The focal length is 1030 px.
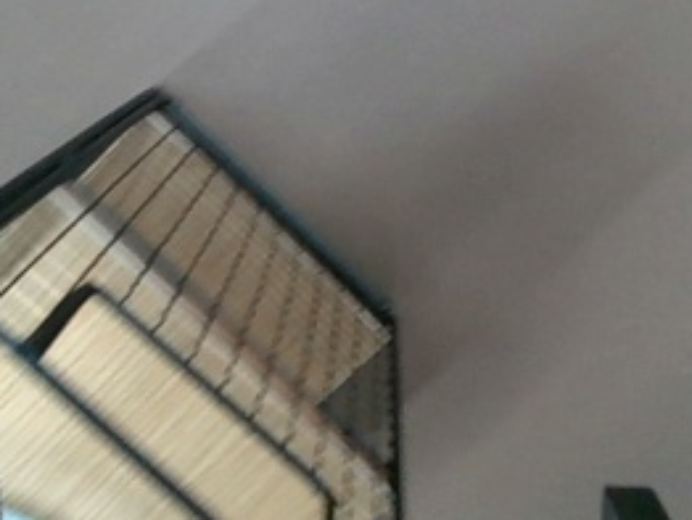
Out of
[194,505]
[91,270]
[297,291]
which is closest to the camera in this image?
[194,505]

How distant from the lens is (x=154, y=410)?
1.113 feet

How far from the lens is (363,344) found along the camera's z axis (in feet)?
1.555

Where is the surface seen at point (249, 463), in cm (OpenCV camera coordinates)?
(-3.1, 6.5, 34.4)

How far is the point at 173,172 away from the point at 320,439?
130 mm

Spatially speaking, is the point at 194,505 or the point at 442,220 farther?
the point at 442,220

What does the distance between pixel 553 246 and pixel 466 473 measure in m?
0.125

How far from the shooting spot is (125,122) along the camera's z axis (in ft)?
1.334

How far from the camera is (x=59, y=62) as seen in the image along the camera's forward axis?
460 millimetres

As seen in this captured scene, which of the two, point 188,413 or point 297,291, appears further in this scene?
point 297,291

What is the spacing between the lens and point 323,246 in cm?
48.4

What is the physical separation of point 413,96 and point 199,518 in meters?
0.259

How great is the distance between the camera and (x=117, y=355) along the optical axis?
333mm

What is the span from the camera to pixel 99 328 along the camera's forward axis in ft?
1.085

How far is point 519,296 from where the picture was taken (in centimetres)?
49.0

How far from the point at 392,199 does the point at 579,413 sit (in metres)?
0.143

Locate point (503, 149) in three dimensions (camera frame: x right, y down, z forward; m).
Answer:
(0.073, -0.052, 0.467)
